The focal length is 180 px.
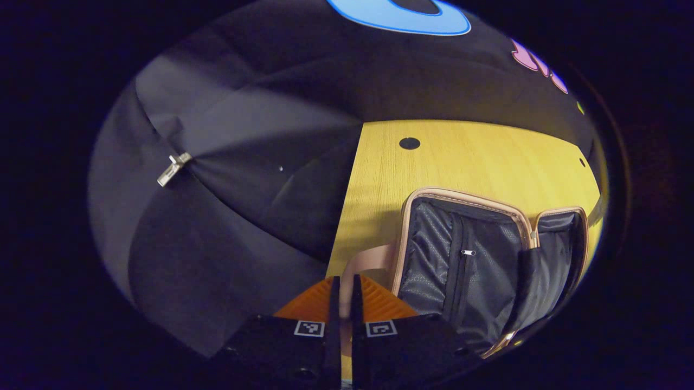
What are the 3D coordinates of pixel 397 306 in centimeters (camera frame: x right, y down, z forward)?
(2.9, 7.1, 7.8)

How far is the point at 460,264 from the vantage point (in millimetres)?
142

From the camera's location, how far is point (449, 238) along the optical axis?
6.19 inches

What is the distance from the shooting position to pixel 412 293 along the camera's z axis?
0.428ft

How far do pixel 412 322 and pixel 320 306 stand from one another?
51 millimetres

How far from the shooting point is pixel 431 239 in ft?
0.510

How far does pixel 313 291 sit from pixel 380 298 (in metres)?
0.044

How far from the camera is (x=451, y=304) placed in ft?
0.390

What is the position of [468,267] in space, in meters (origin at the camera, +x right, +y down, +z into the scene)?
(0.130, 0.084, 0.138)

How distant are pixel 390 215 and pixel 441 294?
0.158 meters

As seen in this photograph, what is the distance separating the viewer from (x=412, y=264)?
0.145 metres

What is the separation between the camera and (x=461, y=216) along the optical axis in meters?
0.165

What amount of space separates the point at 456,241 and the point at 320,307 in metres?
0.155

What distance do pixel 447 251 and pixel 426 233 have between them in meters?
0.034

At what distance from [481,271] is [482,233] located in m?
0.051

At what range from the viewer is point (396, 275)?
4.97 inches

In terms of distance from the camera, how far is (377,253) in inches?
5.91

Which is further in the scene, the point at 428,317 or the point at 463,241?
the point at 463,241

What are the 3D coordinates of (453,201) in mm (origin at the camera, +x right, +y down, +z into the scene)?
(112, 5, 158)
